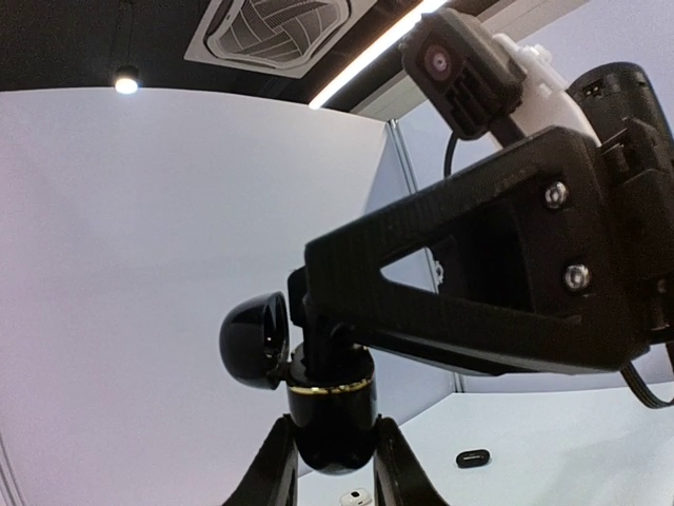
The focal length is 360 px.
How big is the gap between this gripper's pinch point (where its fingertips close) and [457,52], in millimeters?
135

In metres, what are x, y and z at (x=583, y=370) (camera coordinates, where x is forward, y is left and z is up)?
(0.069, -0.061, -0.029)

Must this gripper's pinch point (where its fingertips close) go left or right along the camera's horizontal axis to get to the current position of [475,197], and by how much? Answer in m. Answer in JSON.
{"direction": "right", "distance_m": 0.032}

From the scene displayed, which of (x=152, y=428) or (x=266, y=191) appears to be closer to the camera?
(x=152, y=428)

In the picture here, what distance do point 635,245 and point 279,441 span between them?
10.4cm

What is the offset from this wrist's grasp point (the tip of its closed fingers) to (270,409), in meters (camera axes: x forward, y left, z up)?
(0.617, 0.137, -0.291)

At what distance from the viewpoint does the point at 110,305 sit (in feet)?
1.883

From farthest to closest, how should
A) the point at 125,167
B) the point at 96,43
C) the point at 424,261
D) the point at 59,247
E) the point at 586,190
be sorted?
1. the point at 96,43
2. the point at 424,261
3. the point at 125,167
4. the point at 59,247
5. the point at 586,190

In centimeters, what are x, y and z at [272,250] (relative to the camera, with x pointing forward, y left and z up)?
(81.1, 14.1, -0.4)

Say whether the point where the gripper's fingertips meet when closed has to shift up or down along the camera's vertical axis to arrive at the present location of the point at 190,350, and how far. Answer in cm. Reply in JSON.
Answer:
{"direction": "down", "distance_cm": 14.6}

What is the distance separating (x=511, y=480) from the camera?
1.552ft

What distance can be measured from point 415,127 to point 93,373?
1126mm

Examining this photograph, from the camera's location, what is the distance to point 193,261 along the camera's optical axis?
0.693m

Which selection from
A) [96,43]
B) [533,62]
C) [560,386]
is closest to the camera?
[533,62]

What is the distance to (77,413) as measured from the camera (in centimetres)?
48.3

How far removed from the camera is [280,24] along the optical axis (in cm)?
202.2

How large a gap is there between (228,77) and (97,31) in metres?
1.128

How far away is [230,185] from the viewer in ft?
2.570

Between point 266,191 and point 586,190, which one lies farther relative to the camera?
point 266,191

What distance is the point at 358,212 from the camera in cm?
100.0

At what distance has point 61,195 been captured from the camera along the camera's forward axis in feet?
1.814

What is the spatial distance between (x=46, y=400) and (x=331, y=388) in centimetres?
67.8

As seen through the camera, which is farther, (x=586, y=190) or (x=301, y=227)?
(x=301, y=227)

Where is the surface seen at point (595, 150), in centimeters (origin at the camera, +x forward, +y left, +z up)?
(7.7, -7.1, 2.7)

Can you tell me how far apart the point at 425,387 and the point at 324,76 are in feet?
8.645

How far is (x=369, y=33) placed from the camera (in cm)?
231.1

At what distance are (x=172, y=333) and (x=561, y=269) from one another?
0.687m
